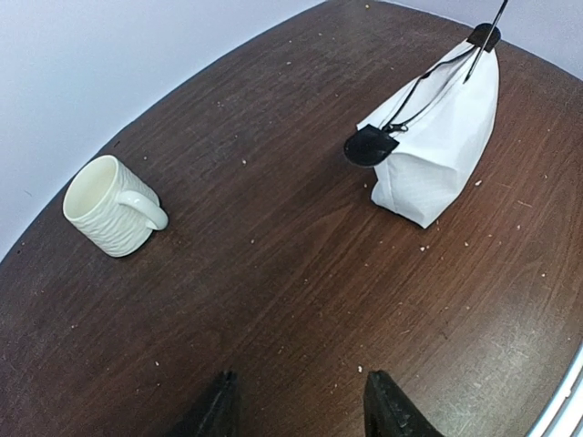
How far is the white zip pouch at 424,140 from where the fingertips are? Around 7.6 inches, I'd say.
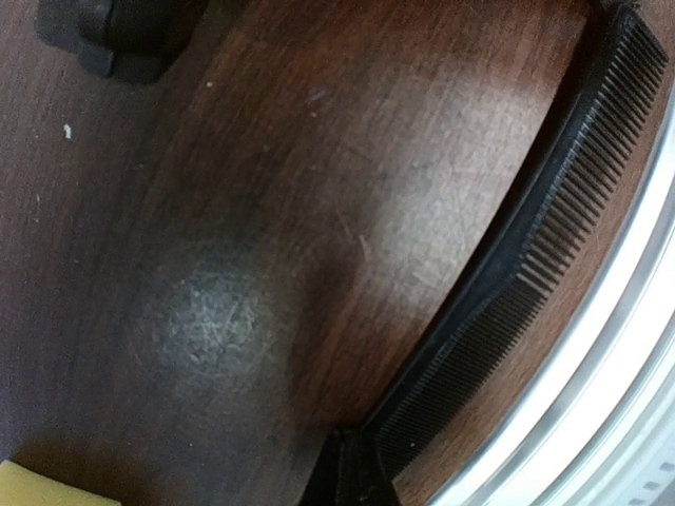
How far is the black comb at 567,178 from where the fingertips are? Around 3.7 inches, I'd say.
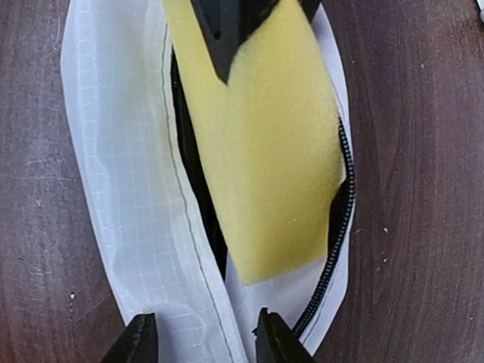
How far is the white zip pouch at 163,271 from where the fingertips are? Around 0.9 inches, I'd say.
